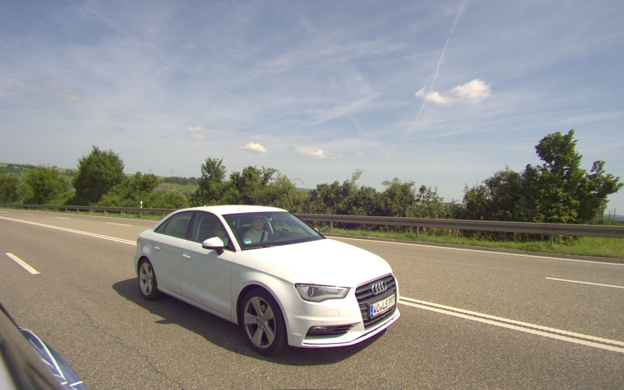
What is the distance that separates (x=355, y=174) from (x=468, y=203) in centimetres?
595

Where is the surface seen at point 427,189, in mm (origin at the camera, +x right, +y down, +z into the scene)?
(5635, -195, 15165)

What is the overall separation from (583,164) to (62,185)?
67.6 m

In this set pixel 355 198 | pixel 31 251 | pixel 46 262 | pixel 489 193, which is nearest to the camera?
pixel 46 262

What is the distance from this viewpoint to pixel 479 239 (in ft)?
39.6

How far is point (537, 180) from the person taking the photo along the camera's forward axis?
11635mm

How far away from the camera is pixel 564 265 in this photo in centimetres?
754

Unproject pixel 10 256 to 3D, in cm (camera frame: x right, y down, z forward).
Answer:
(-805, 166, 880)

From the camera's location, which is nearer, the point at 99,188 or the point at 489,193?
the point at 489,193

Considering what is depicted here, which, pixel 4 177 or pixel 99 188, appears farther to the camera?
pixel 4 177

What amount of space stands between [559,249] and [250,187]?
1740 centimetres

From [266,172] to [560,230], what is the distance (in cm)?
1798

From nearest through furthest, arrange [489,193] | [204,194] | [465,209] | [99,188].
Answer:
[489,193] < [465,209] < [204,194] < [99,188]

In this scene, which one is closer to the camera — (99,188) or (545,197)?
(545,197)

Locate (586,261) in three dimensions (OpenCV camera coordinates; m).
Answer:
(6.96, 1.63, 8.09)

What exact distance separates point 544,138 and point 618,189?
106 inches

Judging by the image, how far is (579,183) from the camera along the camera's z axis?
10970 mm

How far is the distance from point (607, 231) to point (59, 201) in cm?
6307

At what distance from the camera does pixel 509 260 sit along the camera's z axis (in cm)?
823

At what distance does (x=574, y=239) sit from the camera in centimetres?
1058

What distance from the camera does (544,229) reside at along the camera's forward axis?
9405mm

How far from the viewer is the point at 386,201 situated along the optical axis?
15615 mm

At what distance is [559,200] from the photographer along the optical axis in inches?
440
